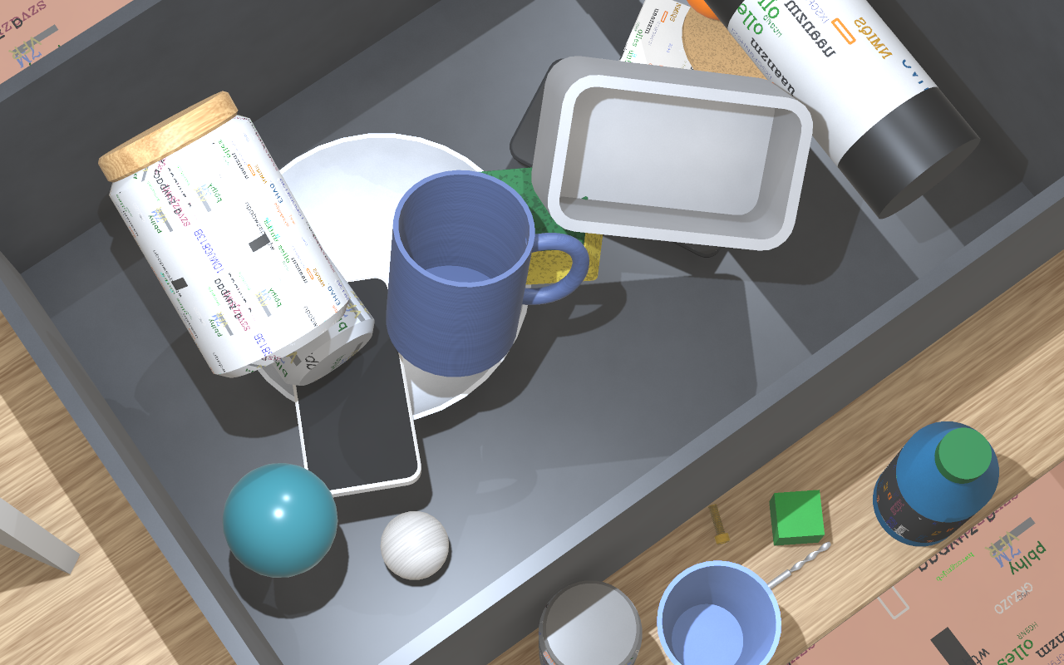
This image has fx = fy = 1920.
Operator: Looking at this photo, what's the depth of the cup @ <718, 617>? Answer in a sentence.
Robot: The camera sees the cup @ <718, 617> at a depth of 120.7 cm.
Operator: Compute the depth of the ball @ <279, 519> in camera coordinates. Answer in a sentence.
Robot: The picture puts the ball @ <279, 519> at a depth of 108.7 cm.
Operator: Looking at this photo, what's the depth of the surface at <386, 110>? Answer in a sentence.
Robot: The distance from the camera to the surface at <386, 110> comes out to 130.5 cm.
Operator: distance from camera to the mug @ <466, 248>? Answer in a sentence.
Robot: Along the camera's viewing axis, the mug @ <466, 248> is 114.8 cm out.
